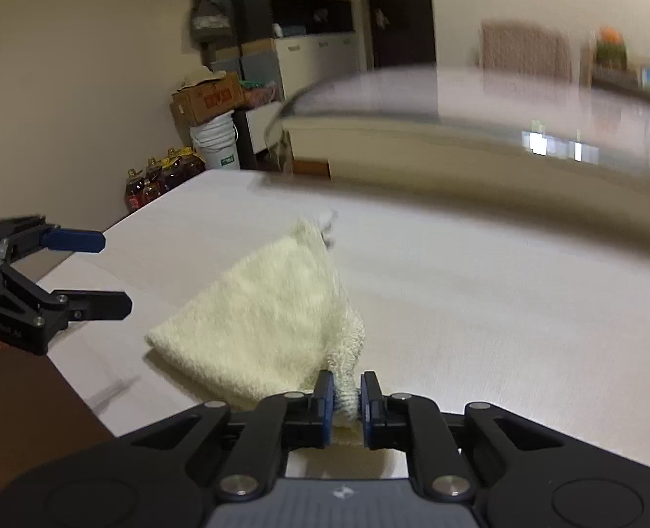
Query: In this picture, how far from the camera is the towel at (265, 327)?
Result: 235 mm
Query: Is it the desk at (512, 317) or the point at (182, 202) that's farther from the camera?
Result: the point at (182, 202)
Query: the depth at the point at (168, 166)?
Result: 1954 mm
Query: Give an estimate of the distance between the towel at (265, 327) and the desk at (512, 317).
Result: 176 mm
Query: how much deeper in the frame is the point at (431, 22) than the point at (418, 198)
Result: 2150 mm
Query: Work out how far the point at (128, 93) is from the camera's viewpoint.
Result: 1791 mm
